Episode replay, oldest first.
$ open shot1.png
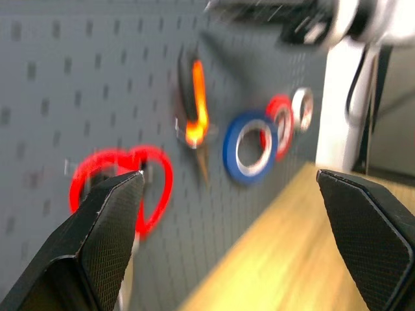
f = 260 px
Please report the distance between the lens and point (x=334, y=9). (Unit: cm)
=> Roughly 21.8 cm.
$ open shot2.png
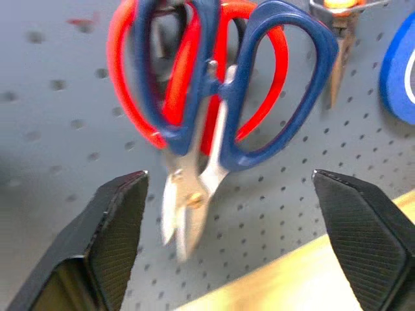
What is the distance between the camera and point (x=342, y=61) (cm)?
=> Roughly 19.3 cm.
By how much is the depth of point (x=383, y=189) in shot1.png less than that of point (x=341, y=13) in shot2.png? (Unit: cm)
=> 7.6 cm.
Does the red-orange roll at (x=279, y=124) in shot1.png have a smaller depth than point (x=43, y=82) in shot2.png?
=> No.
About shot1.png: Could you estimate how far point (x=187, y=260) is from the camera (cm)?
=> Roughly 36.4 cm.
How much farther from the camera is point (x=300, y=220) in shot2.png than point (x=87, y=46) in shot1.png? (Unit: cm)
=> 9.6 cm.
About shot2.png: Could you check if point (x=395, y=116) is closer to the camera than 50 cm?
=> Yes.
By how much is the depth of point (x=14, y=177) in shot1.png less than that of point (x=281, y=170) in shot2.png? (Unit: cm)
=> 6.5 cm.
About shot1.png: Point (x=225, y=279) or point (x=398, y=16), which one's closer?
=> Point (x=398, y=16).
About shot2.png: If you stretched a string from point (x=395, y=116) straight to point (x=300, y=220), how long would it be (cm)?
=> Roughly 14.5 cm.
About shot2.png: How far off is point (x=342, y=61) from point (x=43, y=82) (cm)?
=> Roughly 20.4 cm.
